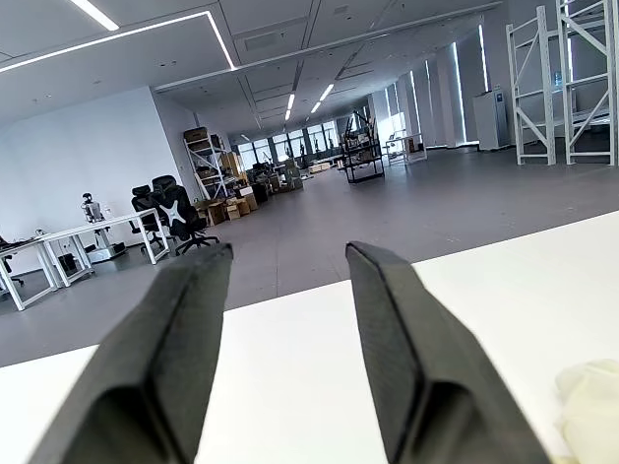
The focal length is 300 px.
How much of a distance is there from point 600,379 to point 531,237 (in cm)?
38.0

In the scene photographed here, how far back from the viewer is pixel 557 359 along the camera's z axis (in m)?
0.270

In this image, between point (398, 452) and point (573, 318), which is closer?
point (398, 452)

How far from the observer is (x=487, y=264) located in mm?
489

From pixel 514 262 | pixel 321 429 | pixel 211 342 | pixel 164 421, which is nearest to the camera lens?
pixel 164 421

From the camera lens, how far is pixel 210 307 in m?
0.080

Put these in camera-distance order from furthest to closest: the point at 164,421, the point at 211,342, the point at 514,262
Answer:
the point at 514,262, the point at 211,342, the point at 164,421

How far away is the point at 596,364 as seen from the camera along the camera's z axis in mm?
250

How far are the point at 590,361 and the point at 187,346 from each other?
0.349m

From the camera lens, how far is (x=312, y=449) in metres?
0.236

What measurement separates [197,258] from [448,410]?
2.64 inches

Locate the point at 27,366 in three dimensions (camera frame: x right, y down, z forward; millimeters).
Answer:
(-503, 240, 517)

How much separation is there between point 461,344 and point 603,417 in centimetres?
25.9

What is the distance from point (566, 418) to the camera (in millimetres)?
209

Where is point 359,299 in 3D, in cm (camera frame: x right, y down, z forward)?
(1.5, 2.1, 9.0)

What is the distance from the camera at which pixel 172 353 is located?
5.9cm

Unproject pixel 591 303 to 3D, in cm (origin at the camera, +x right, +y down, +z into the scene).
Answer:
(32.8, 8.3, 33.6)

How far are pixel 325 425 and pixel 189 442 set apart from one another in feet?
0.763

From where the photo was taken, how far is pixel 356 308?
94 mm

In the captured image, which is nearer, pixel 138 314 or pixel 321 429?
pixel 138 314

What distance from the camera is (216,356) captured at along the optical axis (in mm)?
85

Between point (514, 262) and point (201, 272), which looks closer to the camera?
point (201, 272)

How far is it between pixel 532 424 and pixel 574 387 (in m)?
0.057
